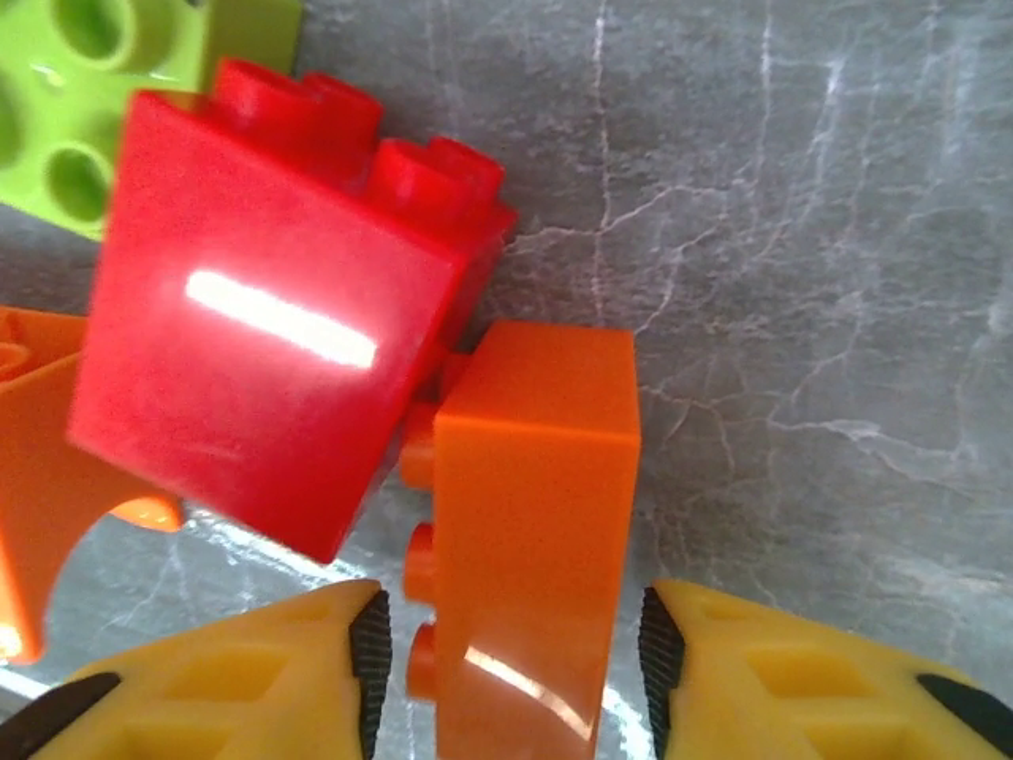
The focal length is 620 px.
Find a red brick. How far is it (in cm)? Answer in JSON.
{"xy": [271, 317], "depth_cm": 5.6}
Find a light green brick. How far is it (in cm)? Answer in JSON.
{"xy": [111, 95], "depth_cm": 6.2}
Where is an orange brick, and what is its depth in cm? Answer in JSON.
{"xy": [531, 540], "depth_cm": 6.1}
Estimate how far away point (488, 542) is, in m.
0.062
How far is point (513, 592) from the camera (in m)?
0.063
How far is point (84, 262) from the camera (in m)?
0.093
